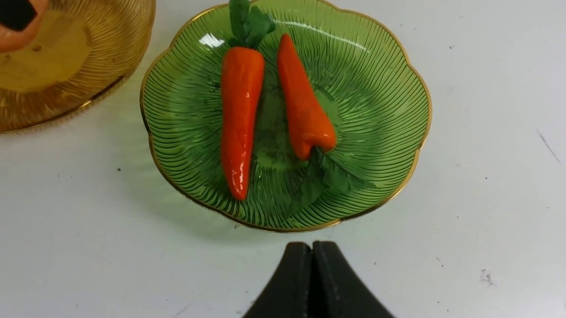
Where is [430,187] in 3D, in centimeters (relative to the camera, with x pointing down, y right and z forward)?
(2.6, 13.2, 38.1)

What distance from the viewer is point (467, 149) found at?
0.401 m

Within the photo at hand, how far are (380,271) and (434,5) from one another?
322mm

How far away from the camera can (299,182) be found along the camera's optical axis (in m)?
0.369

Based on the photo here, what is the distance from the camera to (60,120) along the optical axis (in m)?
0.392

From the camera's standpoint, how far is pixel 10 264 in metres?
0.340

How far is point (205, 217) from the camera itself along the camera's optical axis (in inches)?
14.25

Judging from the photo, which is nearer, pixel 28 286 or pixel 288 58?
pixel 28 286

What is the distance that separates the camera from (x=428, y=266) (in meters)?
0.347

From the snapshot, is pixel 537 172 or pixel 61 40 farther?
pixel 61 40

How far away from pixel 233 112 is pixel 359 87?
5.23 inches

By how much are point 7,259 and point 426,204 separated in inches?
13.58

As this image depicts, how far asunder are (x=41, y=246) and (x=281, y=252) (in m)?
0.190

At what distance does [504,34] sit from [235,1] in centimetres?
29.9

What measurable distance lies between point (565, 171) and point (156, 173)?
374 mm

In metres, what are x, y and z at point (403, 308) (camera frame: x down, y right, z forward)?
(0.117, 0.094, 0.330)

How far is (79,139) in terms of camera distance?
1.294ft

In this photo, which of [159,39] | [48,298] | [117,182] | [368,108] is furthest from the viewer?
[159,39]

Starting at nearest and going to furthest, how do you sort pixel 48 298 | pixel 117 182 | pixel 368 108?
pixel 48 298 < pixel 117 182 < pixel 368 108

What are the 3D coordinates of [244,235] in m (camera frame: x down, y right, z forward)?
(0.064, -0.032, 0.355)

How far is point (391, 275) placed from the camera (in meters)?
0.342

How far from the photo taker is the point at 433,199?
0.376 meters

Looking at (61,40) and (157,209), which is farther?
(61,40)
